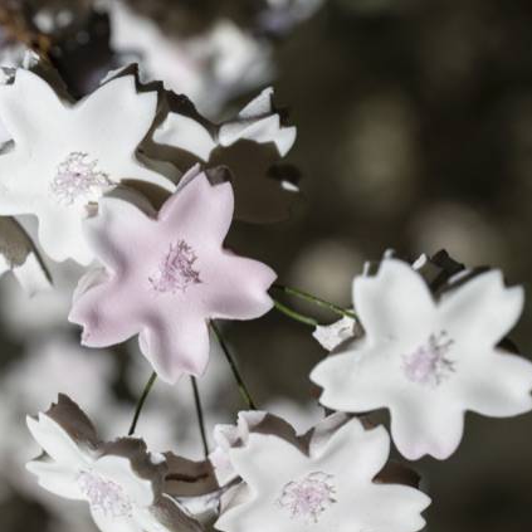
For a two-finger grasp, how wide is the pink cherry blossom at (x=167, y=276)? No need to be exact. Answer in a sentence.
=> It measures about 3cm.
